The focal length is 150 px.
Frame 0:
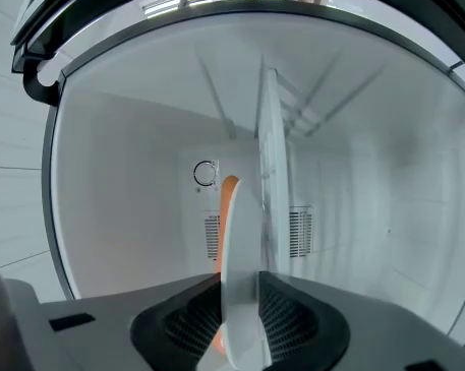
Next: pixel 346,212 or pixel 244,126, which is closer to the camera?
pixel 244,126
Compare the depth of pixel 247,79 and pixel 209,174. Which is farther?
pixel 209,174
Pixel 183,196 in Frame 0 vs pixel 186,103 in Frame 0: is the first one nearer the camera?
no
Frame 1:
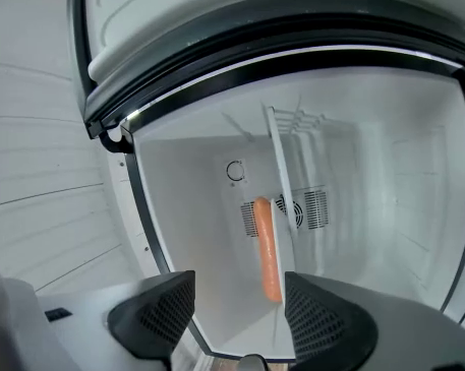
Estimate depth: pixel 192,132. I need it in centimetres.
18.7 cm
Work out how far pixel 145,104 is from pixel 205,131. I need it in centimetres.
8.7 cm
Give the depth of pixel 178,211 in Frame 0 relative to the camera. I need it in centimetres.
25.5 cm
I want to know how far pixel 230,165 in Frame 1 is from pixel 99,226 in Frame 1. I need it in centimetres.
173.9 cm
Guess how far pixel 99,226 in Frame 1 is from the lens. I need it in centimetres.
128.8 cm
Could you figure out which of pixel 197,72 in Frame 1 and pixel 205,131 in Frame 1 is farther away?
pixel 205,131 in Frame 1
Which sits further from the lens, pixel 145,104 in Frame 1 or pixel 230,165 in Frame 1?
pixel 230,165 in Frame 1
